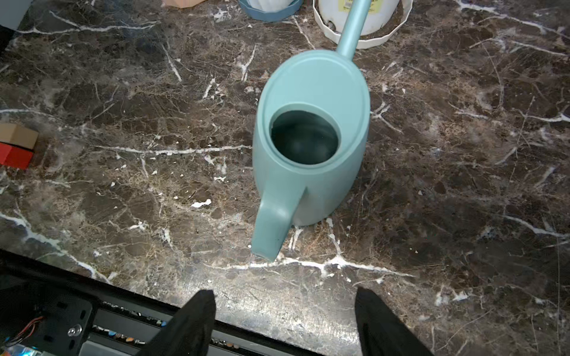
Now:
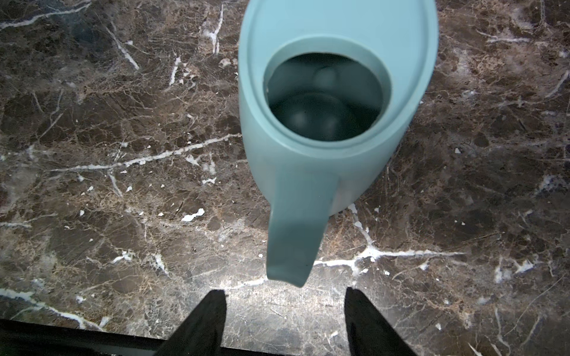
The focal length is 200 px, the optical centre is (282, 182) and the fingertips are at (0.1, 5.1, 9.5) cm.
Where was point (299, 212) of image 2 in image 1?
[275, 207]
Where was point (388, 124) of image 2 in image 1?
[337, 158]
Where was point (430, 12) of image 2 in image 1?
[366, 101]
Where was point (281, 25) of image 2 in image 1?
[287, 92]
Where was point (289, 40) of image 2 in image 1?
[290, 101]
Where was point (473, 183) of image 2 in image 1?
[429, 221]
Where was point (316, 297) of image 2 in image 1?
[288, 289]
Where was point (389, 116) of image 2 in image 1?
[338, 154]
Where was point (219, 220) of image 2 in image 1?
[221, 211]
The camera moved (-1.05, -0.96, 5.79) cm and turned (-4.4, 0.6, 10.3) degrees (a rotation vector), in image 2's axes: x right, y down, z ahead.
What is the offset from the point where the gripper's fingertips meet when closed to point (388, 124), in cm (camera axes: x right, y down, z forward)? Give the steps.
Same point in image 1: (337, 158)
Lens distortion: small
Without the rotation = (337, 158) rotated by (4.4, -0.6, -10.3) degrees = (329, 133)
Shift in x = 329 - 388 = -59 px
Pixels from centre = 329 - 282 = 47 px
Depth = (focal length * move right - pixels from centre * move ahead) / shift = (200 * (-1.05) - 47 * 5.79) / (-59) = (-210 - 272.13) / (-59) = -482.13 / (-59) = 8.2 cm
Right of the camera ≈ 4.4 cm
Down from the camera ≈ -2.2 cm
Offset = (right, down, depth) - fingertips = (4.4, -2.2, 8.2) - (0.1, 5.1, 9.5) = (4.3, -7.3, -1.3) cm
Would the fingertips close on that exact spot? no
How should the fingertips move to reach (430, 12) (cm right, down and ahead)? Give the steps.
Same point in image 1: (366, 101)
Lens distortion: small
Without the rotation = (366, 101) rotated by (4.4, -0.6, -10.3) degrees = (349, 69)
Shift in x = 349 - 430 = -81 px
Pixels from centre = 349 - 282 = 67 px
Depth = (focal length * move right - pixels from centre * move ahead) / shift = (200 * (-1.05) - 67 * 5.79) / (-81) = (-210 - 387.93) / (-81) = -597.93 / (-81) = 7.4 cm
Right of the camera ≈ 5.5 cm
Down from the camera ≈ -5.9 cm
Offset = (right, down, depth) - fingertips = (5.5, -5.9, 7.4) - (0.1, 5.1, 9.5) = (5.4, -11.0, -2.1) cm
Would the fingertips close on that exact spot? no
